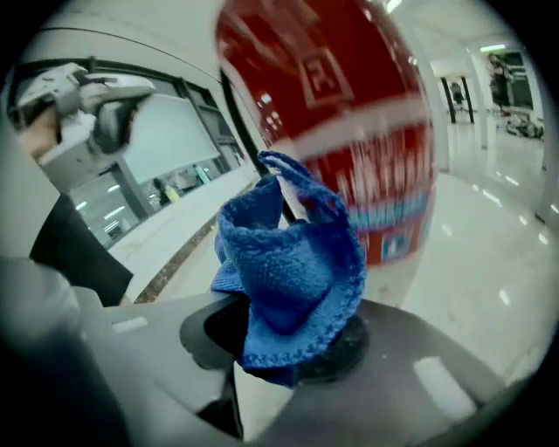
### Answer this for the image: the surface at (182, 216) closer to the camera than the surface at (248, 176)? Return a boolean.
True

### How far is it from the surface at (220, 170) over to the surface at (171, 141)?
It comes to 91 cm.

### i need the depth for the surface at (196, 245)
Looks like 93 cm.

